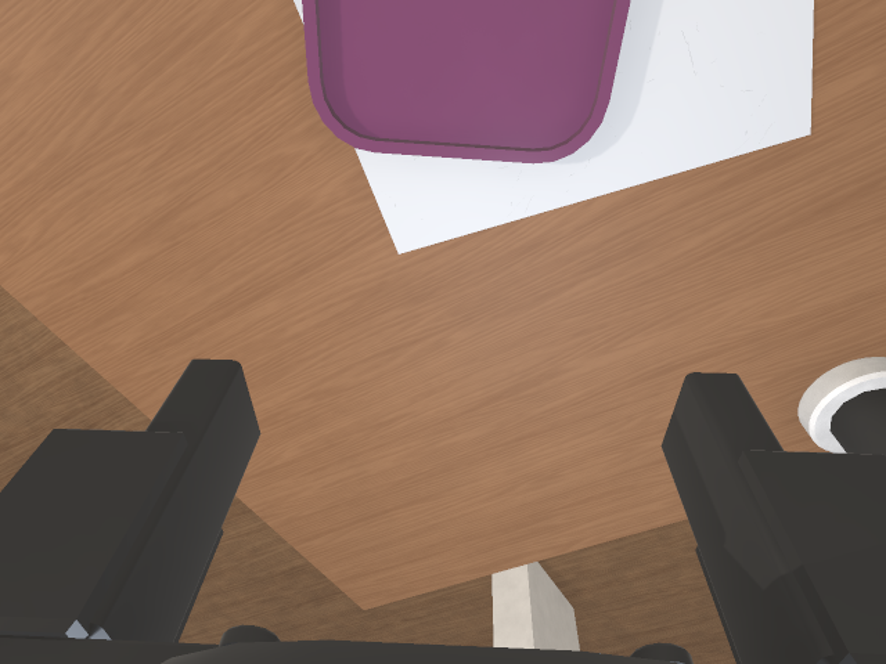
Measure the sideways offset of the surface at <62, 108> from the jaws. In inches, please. left 10.4 in
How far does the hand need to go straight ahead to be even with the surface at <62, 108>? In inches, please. roughly 11.5 in
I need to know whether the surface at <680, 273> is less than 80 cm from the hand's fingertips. yep
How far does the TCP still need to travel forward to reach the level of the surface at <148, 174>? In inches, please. roughly 11.4 in
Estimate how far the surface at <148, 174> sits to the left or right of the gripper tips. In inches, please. left 8.7 in
